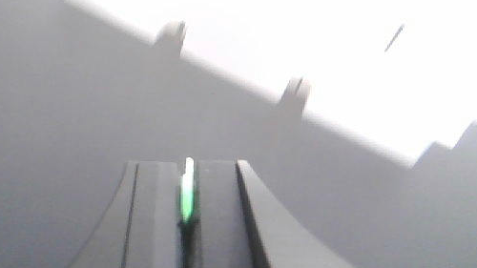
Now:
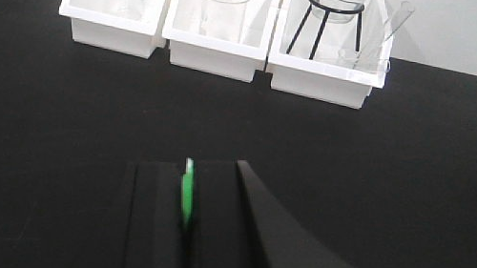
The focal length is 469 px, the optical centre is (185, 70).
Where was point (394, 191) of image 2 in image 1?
out of view
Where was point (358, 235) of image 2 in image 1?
out of view
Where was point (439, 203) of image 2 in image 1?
out of view
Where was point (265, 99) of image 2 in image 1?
[302, 137]
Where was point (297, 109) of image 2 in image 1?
[342, 159]
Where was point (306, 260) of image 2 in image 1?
on the gripper
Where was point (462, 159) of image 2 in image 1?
out of view
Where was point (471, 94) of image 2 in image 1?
out of view
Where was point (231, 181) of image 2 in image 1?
on the gripper
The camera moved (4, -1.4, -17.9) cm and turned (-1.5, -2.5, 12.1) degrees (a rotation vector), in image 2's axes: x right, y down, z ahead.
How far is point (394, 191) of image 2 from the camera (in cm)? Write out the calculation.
In image 1: out of view, so can't triangulate
Estimated depth: about 52.8 cm
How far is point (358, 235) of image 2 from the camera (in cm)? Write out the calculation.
In image 1: out of view, so can't triangulate
Estimated depth: about 46.5 cm
